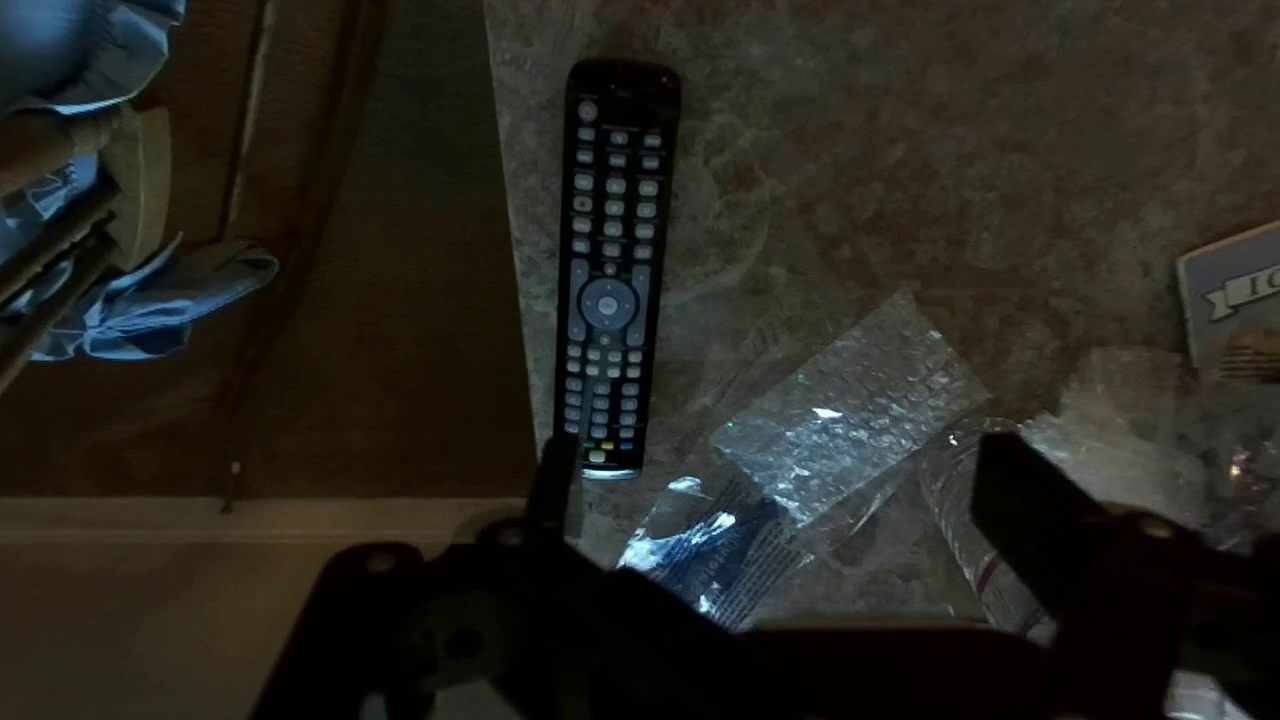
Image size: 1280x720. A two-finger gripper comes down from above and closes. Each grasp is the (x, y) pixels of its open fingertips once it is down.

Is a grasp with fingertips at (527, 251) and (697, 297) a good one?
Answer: Yes

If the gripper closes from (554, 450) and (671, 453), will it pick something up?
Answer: No

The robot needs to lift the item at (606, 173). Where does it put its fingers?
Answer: [[541, 276], [682, 289]]

